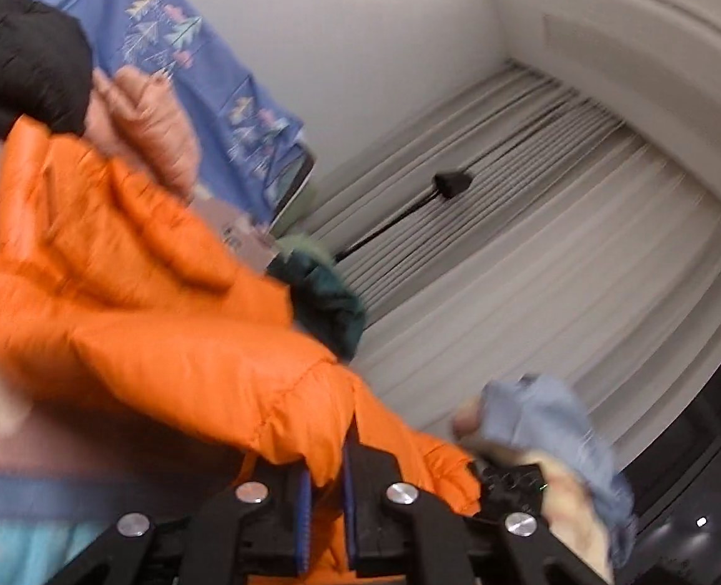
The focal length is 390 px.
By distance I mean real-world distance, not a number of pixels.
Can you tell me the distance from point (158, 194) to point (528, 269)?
1477 mm

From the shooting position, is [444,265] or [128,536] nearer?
[128,536]

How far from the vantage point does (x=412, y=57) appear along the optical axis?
5.988 ft

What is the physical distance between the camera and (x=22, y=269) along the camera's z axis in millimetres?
180

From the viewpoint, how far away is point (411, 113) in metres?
2.108

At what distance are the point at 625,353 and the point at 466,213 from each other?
0.936m

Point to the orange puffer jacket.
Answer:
[148, 323]

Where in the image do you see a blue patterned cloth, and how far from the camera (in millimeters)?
(192, 43), 1094 millimeters

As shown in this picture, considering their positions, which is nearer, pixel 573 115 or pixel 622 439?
pixel 622 439

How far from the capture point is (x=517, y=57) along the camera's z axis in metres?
1.990

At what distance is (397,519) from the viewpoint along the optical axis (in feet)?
0.234

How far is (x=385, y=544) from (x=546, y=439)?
0.732 m

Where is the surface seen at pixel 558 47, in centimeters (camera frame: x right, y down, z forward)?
(113.0, -136.8, 159.8)

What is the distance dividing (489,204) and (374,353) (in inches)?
34.01

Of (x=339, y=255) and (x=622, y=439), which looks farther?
(x=339, y=255)

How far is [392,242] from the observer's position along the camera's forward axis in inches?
70.49

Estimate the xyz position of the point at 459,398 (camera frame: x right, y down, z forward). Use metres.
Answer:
(0.386, 0.399, 1.394)

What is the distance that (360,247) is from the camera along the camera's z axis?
1852 millimetres

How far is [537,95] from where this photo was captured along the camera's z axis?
1.861 meters
